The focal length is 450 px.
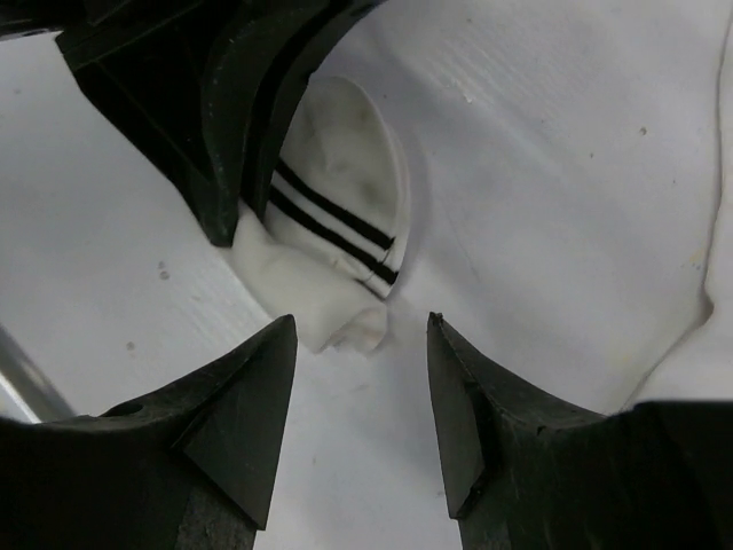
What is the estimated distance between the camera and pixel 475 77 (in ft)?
0.64

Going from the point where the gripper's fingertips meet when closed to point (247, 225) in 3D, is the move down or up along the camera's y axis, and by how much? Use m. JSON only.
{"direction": "up", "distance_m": 0.037}

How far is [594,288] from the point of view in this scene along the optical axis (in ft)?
0.62

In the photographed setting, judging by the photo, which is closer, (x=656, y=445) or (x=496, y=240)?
(x=656, y=445)

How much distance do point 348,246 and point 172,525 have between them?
0.14 m

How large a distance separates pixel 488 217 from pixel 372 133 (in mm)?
61

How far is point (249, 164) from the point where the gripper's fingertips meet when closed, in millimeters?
69

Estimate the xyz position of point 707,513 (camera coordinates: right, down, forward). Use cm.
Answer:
(2.2, 1.6, 2.9)

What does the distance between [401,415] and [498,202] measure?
103mm

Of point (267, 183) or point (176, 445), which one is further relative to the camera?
point (267, 183)

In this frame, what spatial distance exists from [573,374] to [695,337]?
50 mm

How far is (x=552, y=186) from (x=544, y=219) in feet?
0.05

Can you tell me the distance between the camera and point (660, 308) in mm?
186

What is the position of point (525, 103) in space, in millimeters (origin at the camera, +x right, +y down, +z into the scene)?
(64, -73, 193)

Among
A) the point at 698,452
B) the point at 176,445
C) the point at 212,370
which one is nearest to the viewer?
the point at 698,452

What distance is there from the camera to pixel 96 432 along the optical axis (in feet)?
0.15

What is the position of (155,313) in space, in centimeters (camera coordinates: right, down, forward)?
(-10.6, 2.0, 21.5)

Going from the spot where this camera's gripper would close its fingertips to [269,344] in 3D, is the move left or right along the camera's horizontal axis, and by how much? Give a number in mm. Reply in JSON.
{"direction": "left", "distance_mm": 22}

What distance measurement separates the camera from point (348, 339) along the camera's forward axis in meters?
0.20

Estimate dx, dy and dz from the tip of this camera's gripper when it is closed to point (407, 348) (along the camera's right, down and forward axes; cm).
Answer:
(1.9, 1.5, 5.1)

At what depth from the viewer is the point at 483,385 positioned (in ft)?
0.29

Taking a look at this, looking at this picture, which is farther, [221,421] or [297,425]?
[297,425]

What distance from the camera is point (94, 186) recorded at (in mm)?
218

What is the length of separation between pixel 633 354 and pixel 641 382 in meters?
0.01

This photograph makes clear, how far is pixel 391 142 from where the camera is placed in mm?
188

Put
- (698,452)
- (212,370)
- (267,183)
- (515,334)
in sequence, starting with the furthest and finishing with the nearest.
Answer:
(515,334) → (267,183) → (212,370) → (698,452)

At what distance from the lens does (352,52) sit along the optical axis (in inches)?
7.96
